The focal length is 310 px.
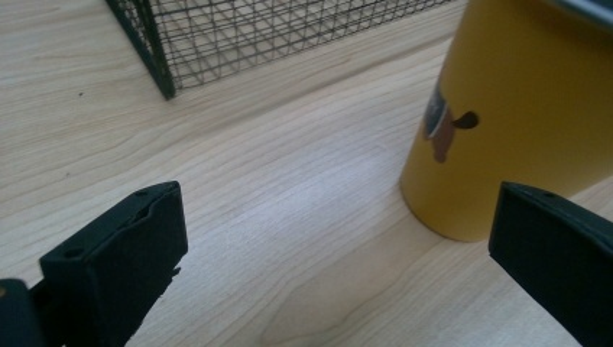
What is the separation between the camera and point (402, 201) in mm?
170

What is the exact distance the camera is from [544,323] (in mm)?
141

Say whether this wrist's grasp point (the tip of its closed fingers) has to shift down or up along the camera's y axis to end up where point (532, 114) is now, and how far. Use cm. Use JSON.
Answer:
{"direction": "up", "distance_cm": 2.4}

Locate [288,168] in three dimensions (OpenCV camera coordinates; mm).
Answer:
(-9, -2, 175)

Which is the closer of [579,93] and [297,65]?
[579,93]

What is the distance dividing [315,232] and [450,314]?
0.07m

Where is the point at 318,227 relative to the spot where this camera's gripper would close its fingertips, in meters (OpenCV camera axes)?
(-0.004, 0.021, 0.045)

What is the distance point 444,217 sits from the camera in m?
0.15

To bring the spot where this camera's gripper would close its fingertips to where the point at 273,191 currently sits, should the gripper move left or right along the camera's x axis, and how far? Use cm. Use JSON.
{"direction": "left", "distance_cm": 2.7}

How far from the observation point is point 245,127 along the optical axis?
188 mm

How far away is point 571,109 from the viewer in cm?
8.3

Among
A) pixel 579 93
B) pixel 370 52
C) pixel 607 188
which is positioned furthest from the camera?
pixel 370 52

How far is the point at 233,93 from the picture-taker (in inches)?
8.00

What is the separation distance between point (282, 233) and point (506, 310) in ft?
0.36

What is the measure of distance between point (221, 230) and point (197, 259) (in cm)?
1.7

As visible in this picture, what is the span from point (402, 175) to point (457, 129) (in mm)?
59

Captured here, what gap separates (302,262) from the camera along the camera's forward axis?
0.480 feet

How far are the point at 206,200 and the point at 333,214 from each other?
0.07 m

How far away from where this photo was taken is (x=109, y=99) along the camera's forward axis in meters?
0.19

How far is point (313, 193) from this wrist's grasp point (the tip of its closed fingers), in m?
0.06

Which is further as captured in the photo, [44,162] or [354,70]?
[354,70]

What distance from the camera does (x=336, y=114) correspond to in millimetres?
201

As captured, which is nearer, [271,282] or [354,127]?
[271,282]

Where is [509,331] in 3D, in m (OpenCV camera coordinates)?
(0.090, 0.070, 0.137)

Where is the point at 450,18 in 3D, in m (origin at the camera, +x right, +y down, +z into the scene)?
(0.132, -0.141, 0.283)

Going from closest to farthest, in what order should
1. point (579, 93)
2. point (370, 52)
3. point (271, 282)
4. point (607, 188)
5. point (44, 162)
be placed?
point (579, 93)
point (271, 282)
point (44, 162)
point (607, 188)
point (370, 52)
